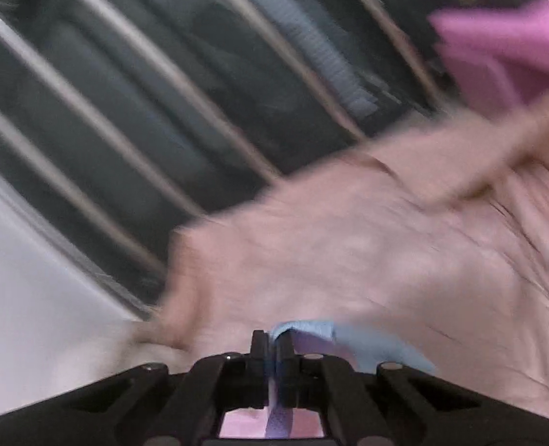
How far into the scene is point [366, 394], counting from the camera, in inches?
about 2.8 in
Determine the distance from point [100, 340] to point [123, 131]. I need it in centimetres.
about 31.2 cm
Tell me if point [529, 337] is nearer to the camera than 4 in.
no
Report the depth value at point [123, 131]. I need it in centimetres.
about 51.3 cm
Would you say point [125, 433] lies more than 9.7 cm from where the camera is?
no
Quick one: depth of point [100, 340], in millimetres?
about 446 mm
